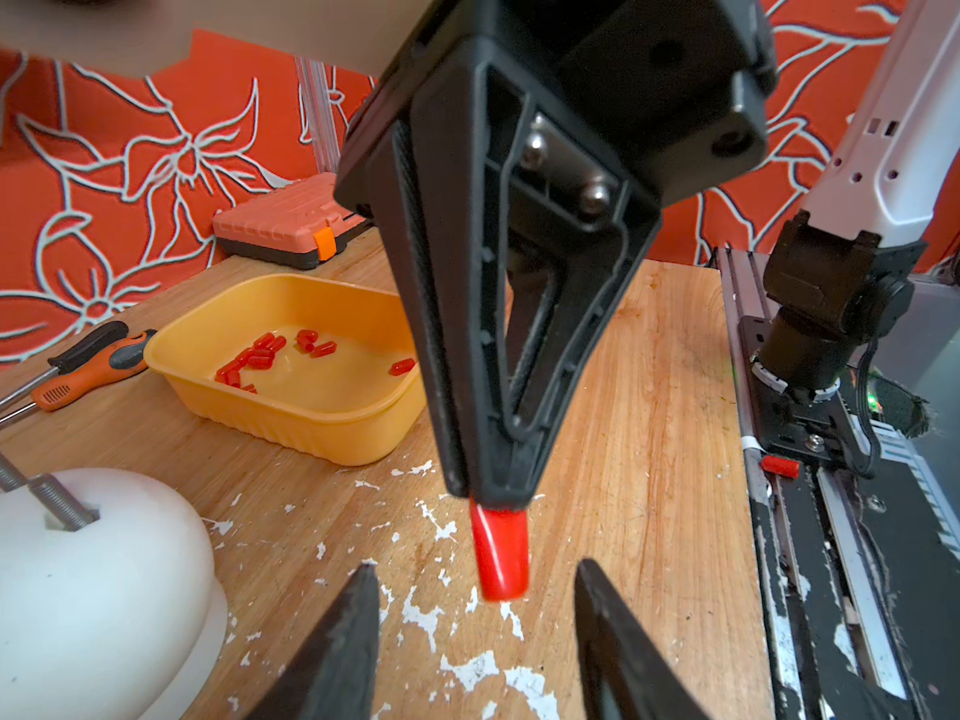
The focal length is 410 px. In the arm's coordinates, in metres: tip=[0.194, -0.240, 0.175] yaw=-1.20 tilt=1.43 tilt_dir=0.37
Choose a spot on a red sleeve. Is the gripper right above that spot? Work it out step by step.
Red sleeve: pixel (502, 551)
Going straight down, the gripper lands at: (471, 580)
Gap right in the image ≈ 0.007 m
Gap up in the image ≈ -0.003 m
Image right, in the arm's axes = (cos(yaw), sin(yaw)) = (cos(-1.20), sin(-1.20)) = (0.362, -0.932)
Image up, in the arm's axes = (-sin(yaw), cos(yaw)) = (0.932, 0.362)
Move = gap right × image right + gap up × image up = 0.007 × (0.362, -0.932) + (-0.003) × (0.932, 0.362) = (0.000, -0.008) m
New position = tip + move = (0.194, -0.240) + (0.000, -0.008) = (0.194, -0.248) m
Distance to move = √(0.000² + (-0.008)²) = 0.008 m
Lined up (within 0.02 m)? 0.008 < 0.02, so yes
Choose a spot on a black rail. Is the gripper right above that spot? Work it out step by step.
Black rail: pixel (888, 596)
Going straight down, the gripper lands at: (471, 580)
Gap right in the image ≈ 0.247 m
Gap up in the image ≈ 0.072 m (as if seen from straight overhead; perspective puts the point's pixel below the landing spot)
Image right, in the arm's axes = (cos(yaw), sin(yaw)) = (cos(-1.20), sin(-1.20)) = (0.362, -0.932)
Image up, in the arm's axes = (-sin(yaw), cos(yaw)) = (0.932, 0.362)
Move = gap right × image right + gap up × image up = 0.247 × (0.362, -0.932) + 0.072 × (0.932, 0.362) = (0.157, -0.204) m
New position = tip + move = (0.194, -0.240) + (0.157, -0.204) = (0.351, -0.444) m
Distance to move = √(0.157² + (-0.204)²) = 0.257 m
Lined up (within 0.02 m)? 0.257 ≥ 0.02, so no
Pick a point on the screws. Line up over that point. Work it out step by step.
Screws: pixel (55, 499)
Going straight down, the gripper lands at: (471, 580)
Gap right in the image ≈ -0.169 m
Gap up in the image ≈ 0.054 m
Image right, in the arm's axes = (cos(yaw), sin(yaw)) = (cos(-1.20), sin(-1.20)) = (0.362, -0.932)
Image up, in the arm's axes = (-sin(yaw), cos(yaw)) = (0.932, 0.362)
Move = gap right × image right + gap up × image up = -0.169 × (0.362, -0.932) + 0.054 × (0.932, 0.362) = (-0.011, 0.177) m
New position = tip + move = (0.194, -0.240) + (-0.011, 0.177) = (0.183, -0.063) m
Distance to move = √((-0.011)² + 0.177²) = 0.177 m
Already lined up (within 0.02 m)? 0.177 ≥ 0.02, so no
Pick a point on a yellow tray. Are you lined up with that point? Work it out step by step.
Yellow tray: pixel (287, 427)
Going straight down, the gripper lands at: (471, 580)
Gap right in the image ≈ -0.144 m
Gap up in the image ≈ 0.175 m
Image right, in the arm's axes = (cos(yaw), sin(yaw)) = (cos(-1.20), sin(-1.20)) = (0.362, -0.932)
Image up, in the arm's axes = (-sin(yaw), cos(yaw)) = (0.932, 0.362)
Move = gap right × image right + gap up × image up = -0.144 × (0.362, -0.932) + 0.175 × (0.932, 0.362) = (0.111, 0.198) m
New position = tip + move = (0.194, -0.240) + (0.111, 0.198) = (0.305, -0.042) m
Distance to move = √(0.111² + 0.198²) = 0.227 m
Lined up (within 0.02 m)? 0.227 ≥ 0.02, so no
